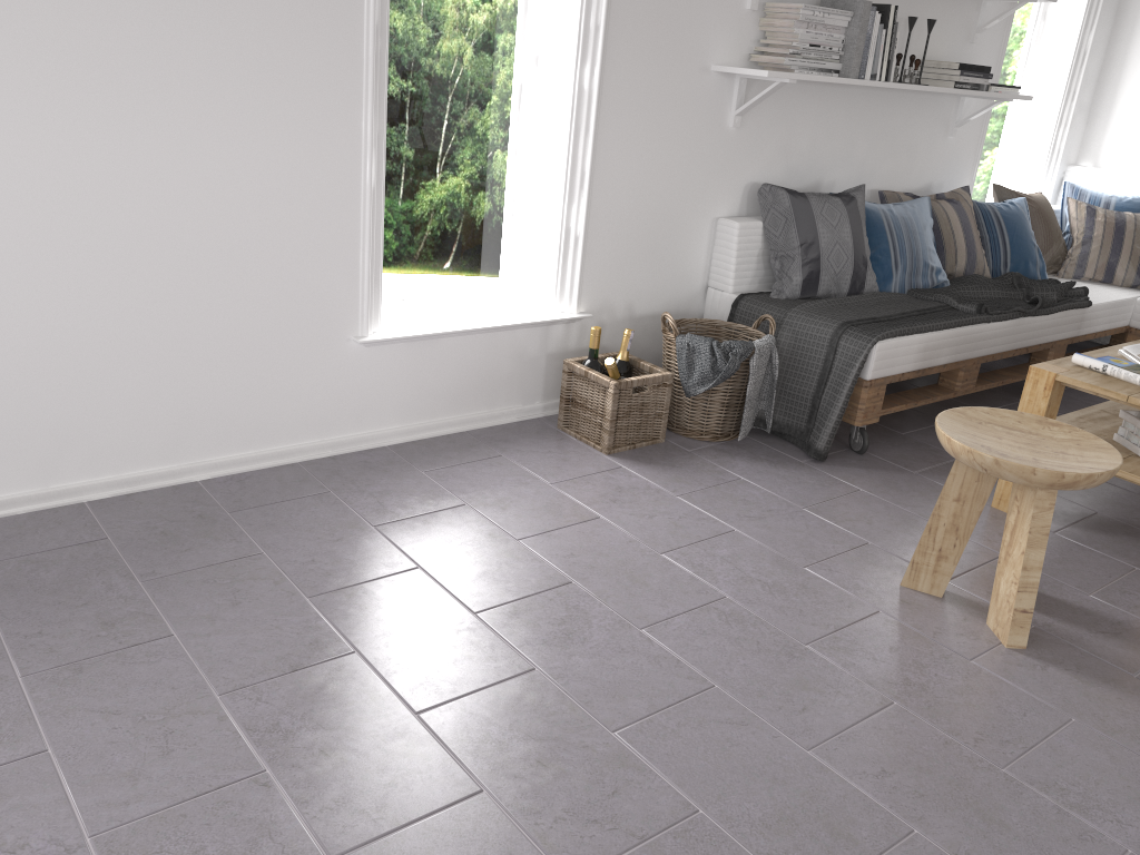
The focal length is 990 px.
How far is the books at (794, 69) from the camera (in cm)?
369.3
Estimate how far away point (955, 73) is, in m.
4.271
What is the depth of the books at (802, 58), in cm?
369.6
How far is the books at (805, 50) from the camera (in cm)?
368.3
